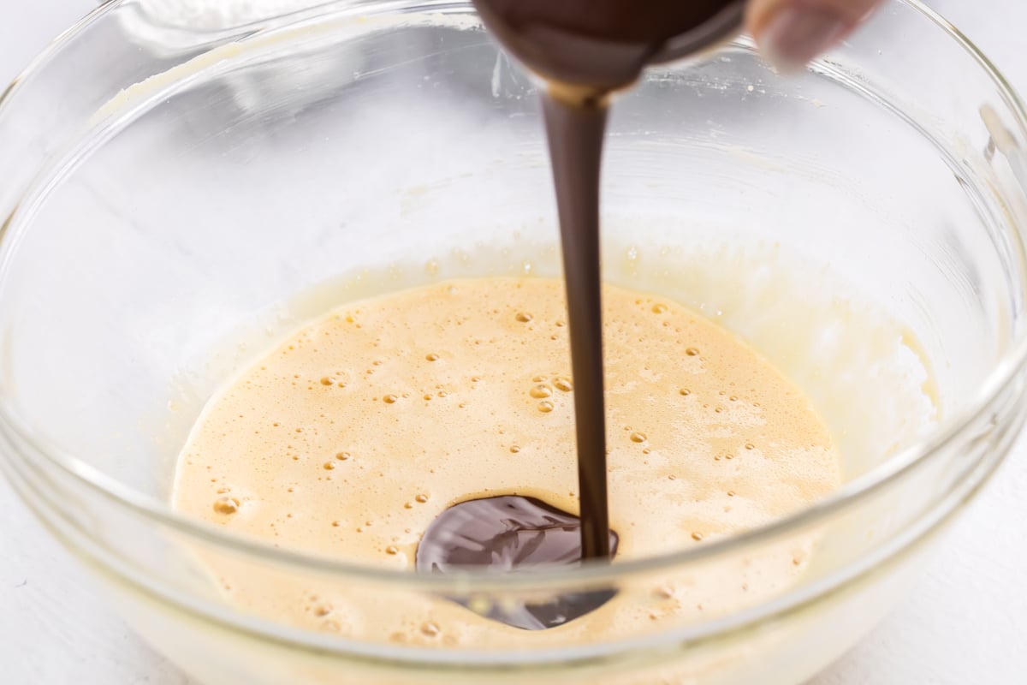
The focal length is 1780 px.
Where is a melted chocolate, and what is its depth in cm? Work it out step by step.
Pixel: (512, 552)
Edges: (433, 521), (612, 593)
Size in the image = √((612 − 433)² + (593 − 521)²) = 193 px
True size ≈ 4.4 cm
Depth = focal length × true size / size in the image = 1780 × 4.4 / 193 = 40.6 cm
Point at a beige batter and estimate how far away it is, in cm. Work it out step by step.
Pixel: (502, 432)
Edges: (184, 458), (831, 443)
Size in the image = √((831 − 184)² + (458 − 443)²) = 647 px
True size ≈ 15.9 cm
Depth = focal length × true size / size in the image = 1780 × 15.9 / 647 = 43.7 cm
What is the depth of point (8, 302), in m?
0.401
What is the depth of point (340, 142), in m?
0.474
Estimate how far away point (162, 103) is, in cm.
44.7
